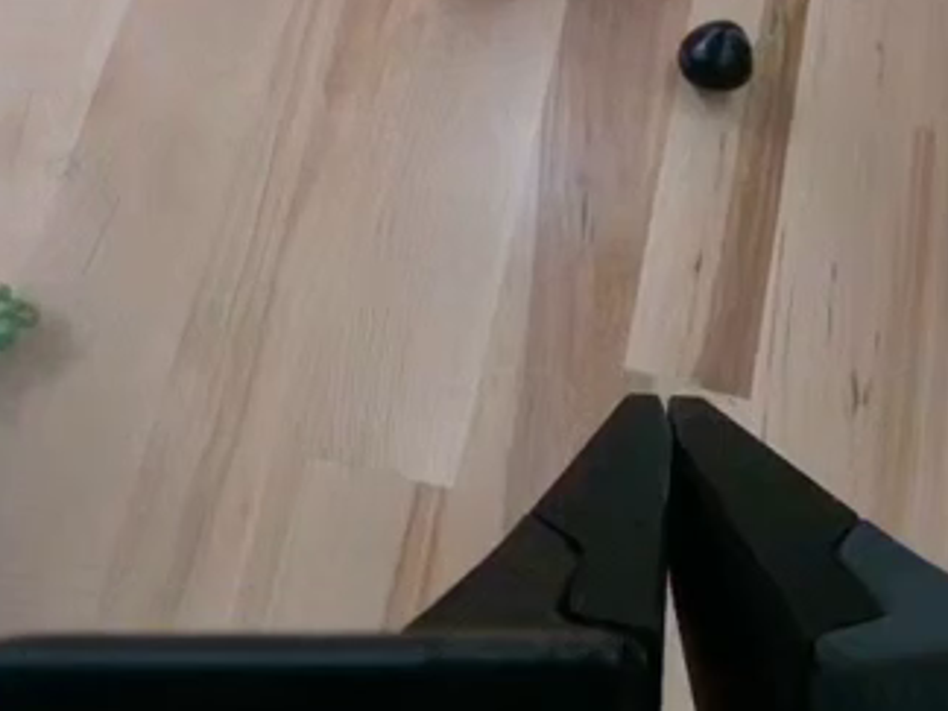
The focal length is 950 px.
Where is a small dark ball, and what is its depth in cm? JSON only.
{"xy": [715, 51], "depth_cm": 31.9}
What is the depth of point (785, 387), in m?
0.317
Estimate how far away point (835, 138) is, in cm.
34.3
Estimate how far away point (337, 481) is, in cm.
27.8
